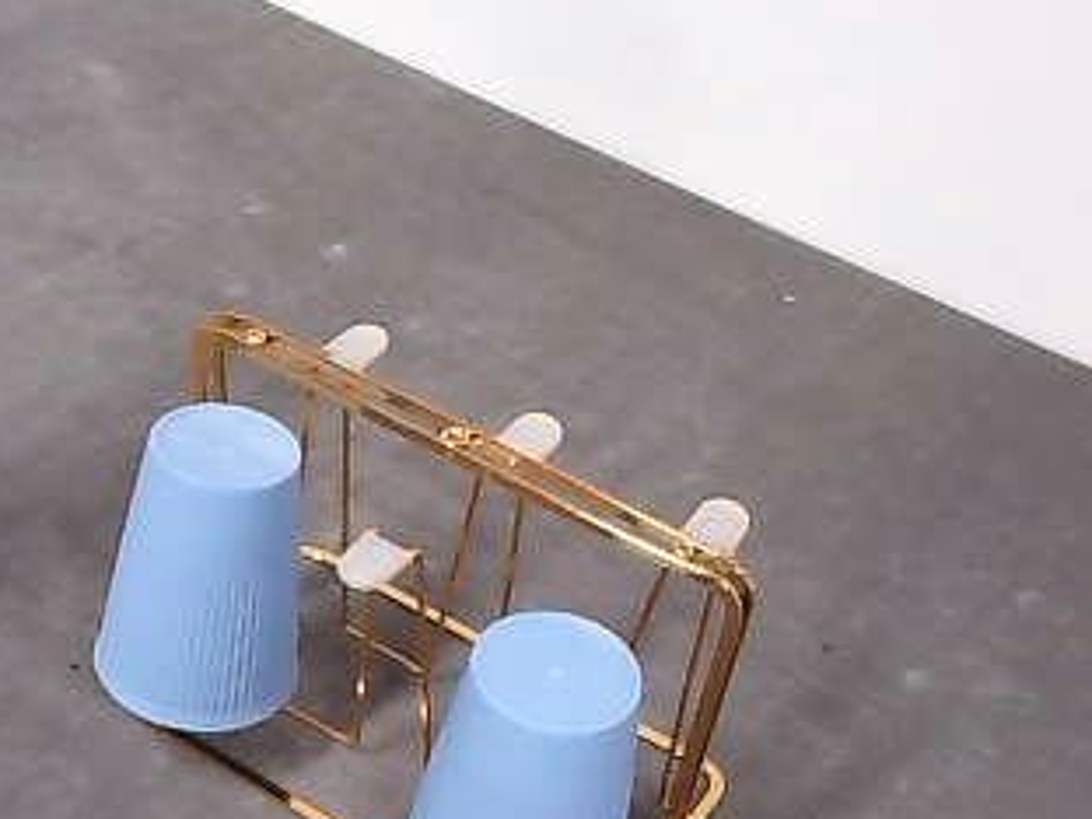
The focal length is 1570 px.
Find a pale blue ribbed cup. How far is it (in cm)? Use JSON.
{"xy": [197, 628], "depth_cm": 55.2}
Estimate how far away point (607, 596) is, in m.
0.72
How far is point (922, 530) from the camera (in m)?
0.76
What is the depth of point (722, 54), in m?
0.89
